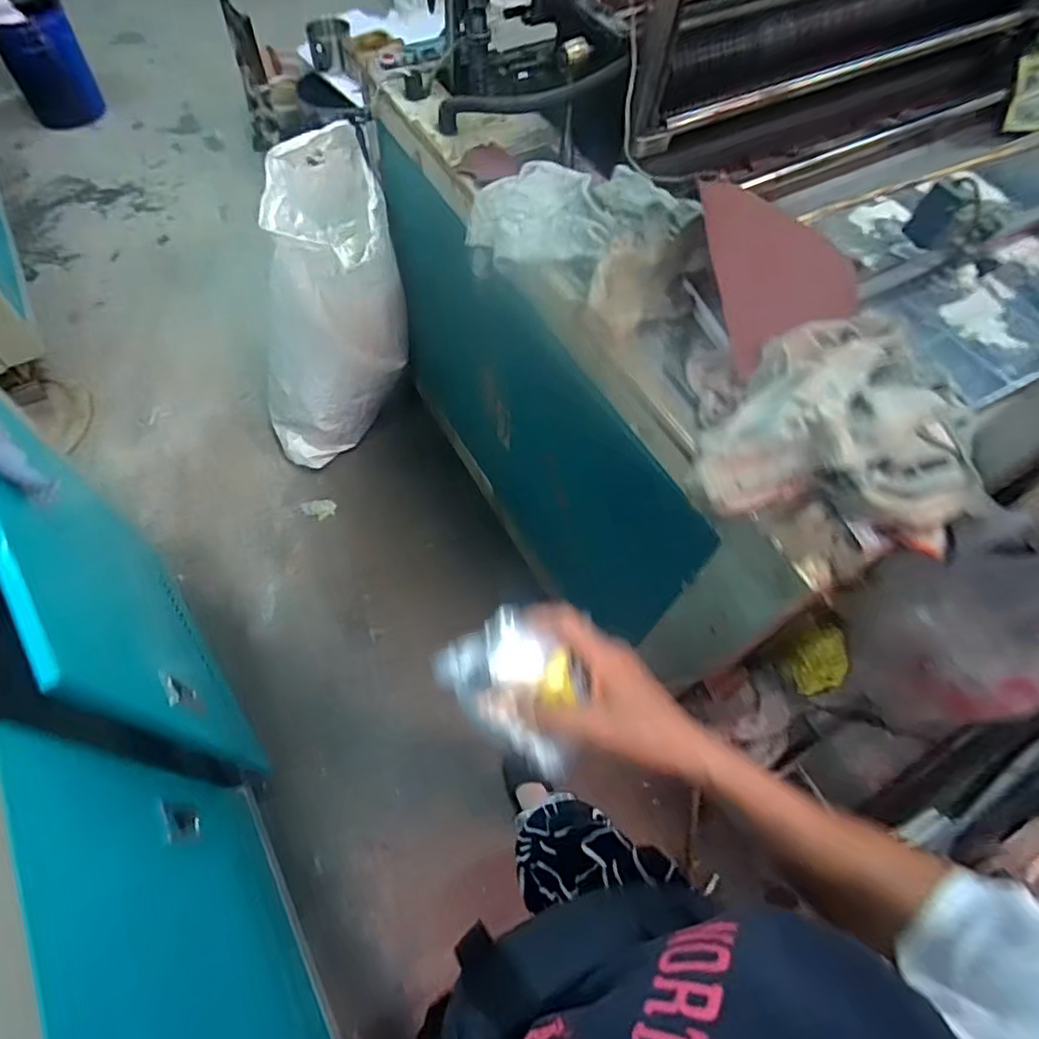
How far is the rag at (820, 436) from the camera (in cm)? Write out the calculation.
Edge pixels: (692, 479), (979, 479)
Physical span ≈ 30.1 cm
Span in pixels = 979 - 692 = 287 px
Focal length ≈ 610 px
Depth = focal length · physical span / span in pixels = 610 · 30.1 / 287 = 64.0 cm
